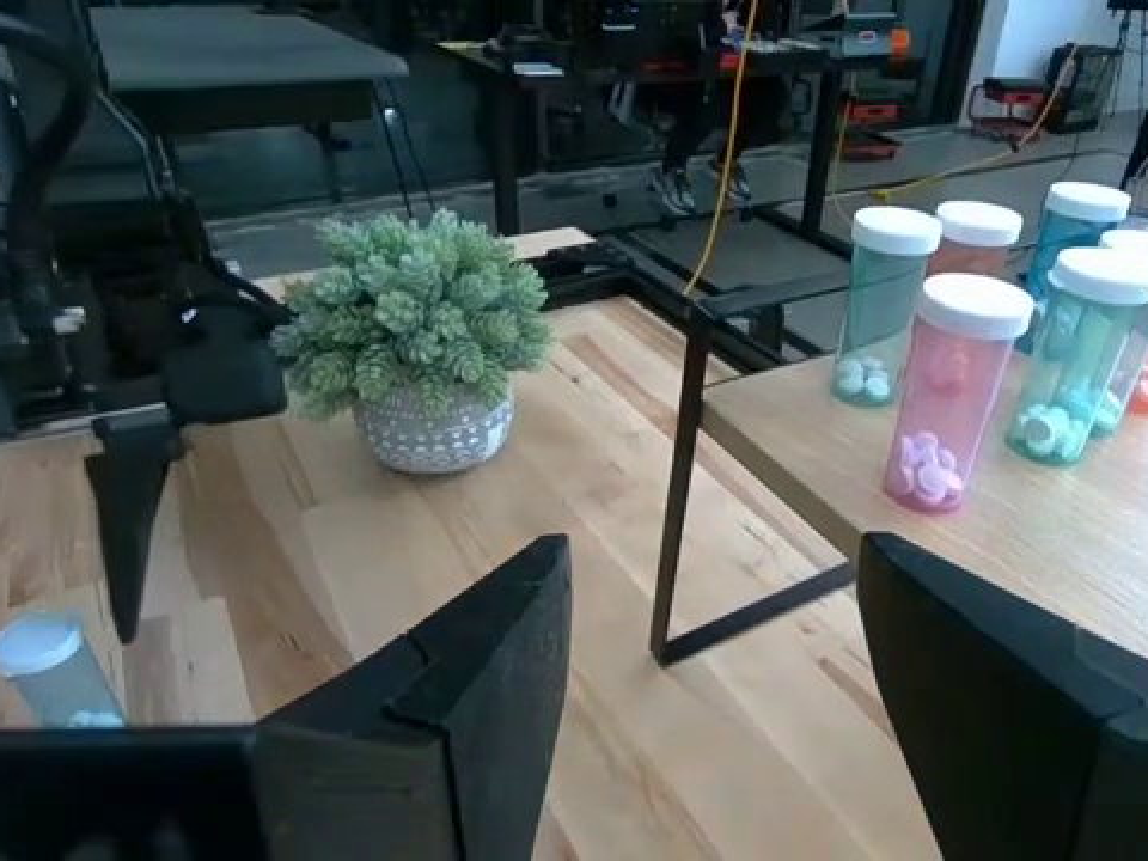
(1) Measured side to side, is the pink bottle located at (969, 309) larger than 4.2 centimetres?
Solution: no
(2) From this vantage point, how far off is the pink bottle located at (969, 309) in centimeters?
Solution: Around 18.0 centimetres.
(3) Give me the range from the camera to the plant located at (417, 321). Give it in centimeters.
Solution: Approximately 38.9 centimetres.
(4) What's the end-to-end length of the pink bottle located at (969, 309) in centimeters?
Solution: 6.4 centimetres, roughly.
(5) Using depth, how far is the pink bottle located at (969, 309) from the plant located at (417, 321) in centimeters?
Solution: approx 28.6 centimetres
